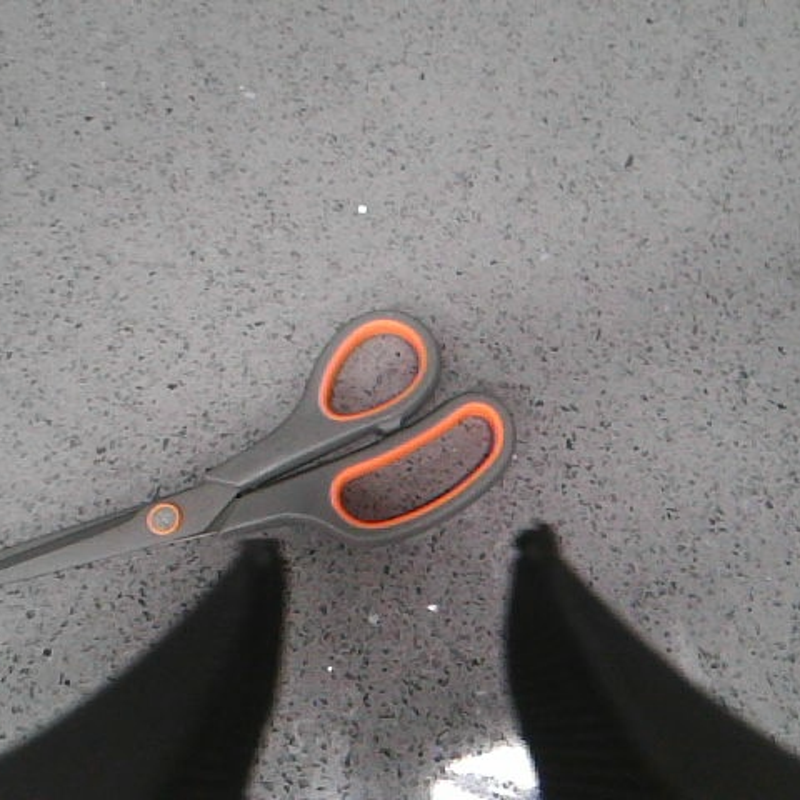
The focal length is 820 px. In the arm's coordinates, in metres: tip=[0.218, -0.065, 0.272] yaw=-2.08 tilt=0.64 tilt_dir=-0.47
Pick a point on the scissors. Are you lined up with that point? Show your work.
Scissors: at (287, 479)
Spot straight below the gripper: (395, 605)
Error right in the picture ≈ -0.038 m
Error up in the picture ≈ 0.039 m
Picture right, in the arm's axes = (cos(yaw), sin(yaw)) = (cos(-2.08), sin(-2.08)) = (-0.487, -0.873)
Picture up, in the arm's axes = (-sin(yaw), cos(yaw)) = (0.873, -0.487)
Move = error right × picture right + error up × picture up = -0.038 × (-0.487, -0.873) + 0.039 × (0.873, -0.487) = (0.053, 0.014) m
New position = tip + move = (0.218, -0.065) + (0.053, 0.014) = (0.271, -0.051) m
Length of the move = √(0.053² + 0.014²) = 0.055 m
Lined up (within 0.02 m)? 0.055 ≥ 0.02, so no
